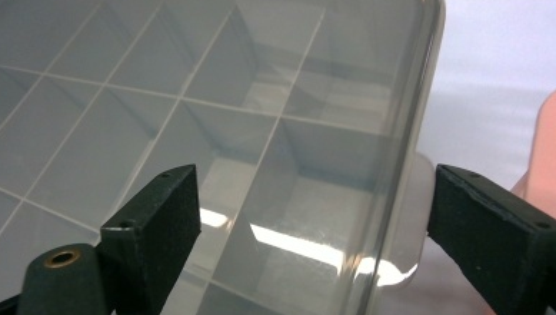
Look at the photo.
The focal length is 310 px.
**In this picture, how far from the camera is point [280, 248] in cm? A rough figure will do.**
17 cm

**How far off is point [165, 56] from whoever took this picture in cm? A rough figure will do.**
23 cm

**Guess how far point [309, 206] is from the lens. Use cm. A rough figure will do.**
18 cm

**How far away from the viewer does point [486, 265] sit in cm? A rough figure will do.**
7 cm

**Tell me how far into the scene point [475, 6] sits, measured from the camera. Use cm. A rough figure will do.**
22 cm

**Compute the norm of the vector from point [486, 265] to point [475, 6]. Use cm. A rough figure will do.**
22 cm

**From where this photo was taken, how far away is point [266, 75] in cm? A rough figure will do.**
23 cm

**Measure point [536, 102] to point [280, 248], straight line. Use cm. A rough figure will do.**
17 cm

